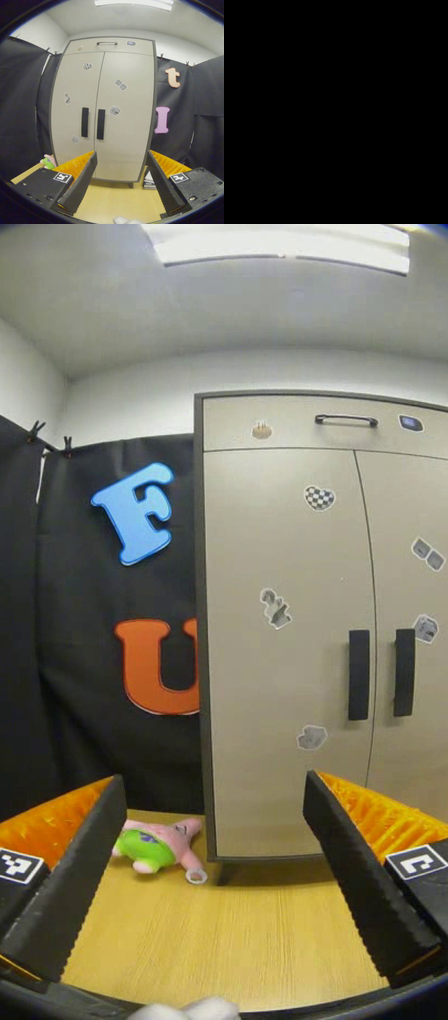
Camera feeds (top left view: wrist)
- How much distance separates the camera from the beige double-door shoe cabinet at <126, 71>? (in centimeters)
- 42.7 centimetres
- How far off is point <168, 139> from whoever took this picture? (in centimeters)
- 93.2 centimetres
- Please determine how far apart point <198, 125> and the beige double-door shoe cabinet at <126, 71> are. (in centimeters)
- 104.0 centimetres
- Nearer to camera: point <187, 152>, or point <201, 112>?
- Point <201, 112>
- From the camera, how far is point <60, 171>? (in centimeters)
- 8.4 centimetres
- What's the range from the camera to point <91, 75>? (in centimeters)
- 44.2 centimetres
- Find the depth of point <198, 125>. (in centimeters)
- 79.5 centimetres
